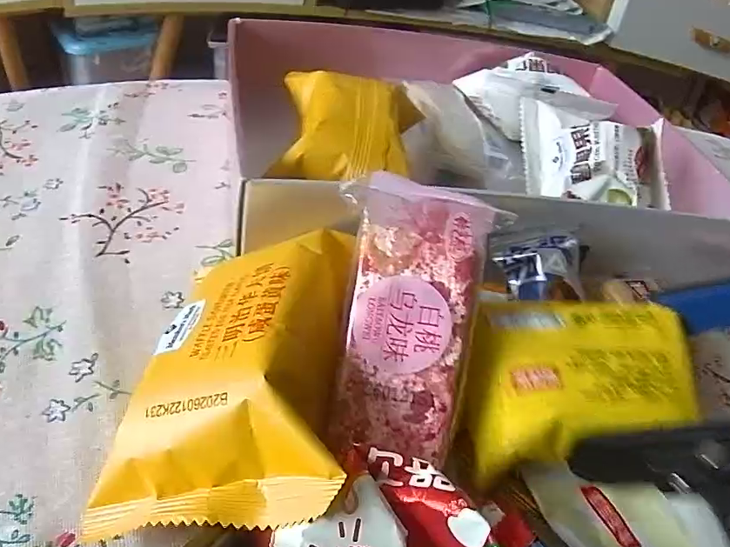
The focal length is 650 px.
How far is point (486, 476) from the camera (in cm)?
18.0
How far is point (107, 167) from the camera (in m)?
0.281
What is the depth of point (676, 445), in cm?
14.6
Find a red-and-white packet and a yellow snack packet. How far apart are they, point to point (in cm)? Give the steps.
Red-and-white packet: at (420, 247), depth ≈ 17.9 cm
Yellow snack packet: at (555, 372), depth ≈ 18.2 cm
Offset across the image ≈ 5.2 cm
Depth offset = 18.2 − 17.9 = 0.3 cm
Distance = √(offset across the image² + depth offset²) = √(5.2² + 0.3²) = 5.2 cm
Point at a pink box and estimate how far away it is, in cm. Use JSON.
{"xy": [710, 235], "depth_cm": 26.5}
